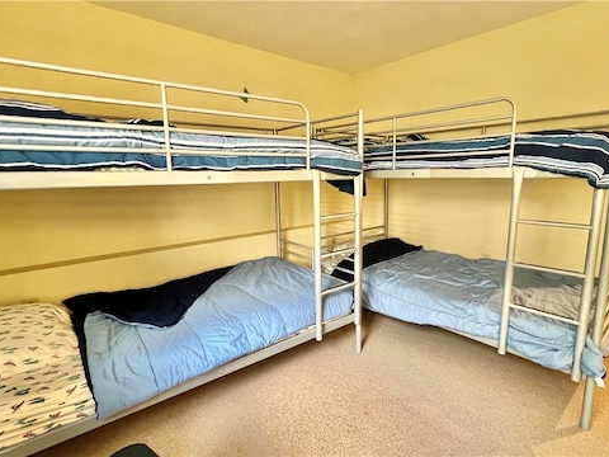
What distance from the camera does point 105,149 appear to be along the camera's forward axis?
4.61 feet

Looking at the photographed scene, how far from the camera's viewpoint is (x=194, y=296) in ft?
8.09

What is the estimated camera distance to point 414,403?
6.55 feet

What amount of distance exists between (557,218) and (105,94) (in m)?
3.71

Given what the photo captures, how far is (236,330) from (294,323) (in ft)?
1.29

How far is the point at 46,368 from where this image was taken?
5.15 feet

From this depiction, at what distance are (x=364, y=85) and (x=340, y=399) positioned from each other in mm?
3380

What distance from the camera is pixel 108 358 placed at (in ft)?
5.58

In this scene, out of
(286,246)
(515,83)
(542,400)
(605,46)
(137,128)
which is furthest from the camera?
(286,246)

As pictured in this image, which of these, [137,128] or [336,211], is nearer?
[137,128]

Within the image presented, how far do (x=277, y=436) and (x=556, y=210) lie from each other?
2.76m

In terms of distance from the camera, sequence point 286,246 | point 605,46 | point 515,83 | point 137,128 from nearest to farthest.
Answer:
point 137,128, point 605,46, point 515,83, point 286,246

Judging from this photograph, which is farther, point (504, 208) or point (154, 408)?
point (504, 208)

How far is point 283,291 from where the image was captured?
251cm

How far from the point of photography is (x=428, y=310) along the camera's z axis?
2.33m

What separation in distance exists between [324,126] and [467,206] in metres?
1.82

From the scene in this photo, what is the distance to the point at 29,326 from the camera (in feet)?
5.84

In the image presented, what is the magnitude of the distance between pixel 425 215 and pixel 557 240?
47.9 inches

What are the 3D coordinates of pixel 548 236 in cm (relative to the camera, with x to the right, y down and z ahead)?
(211, 7, 276)

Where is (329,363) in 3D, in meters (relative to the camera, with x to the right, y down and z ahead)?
(0.19, 1.00, 2.45)

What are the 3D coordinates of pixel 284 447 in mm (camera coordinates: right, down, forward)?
(-97, 1137, 1723)

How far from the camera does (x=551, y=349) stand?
1.77 meters
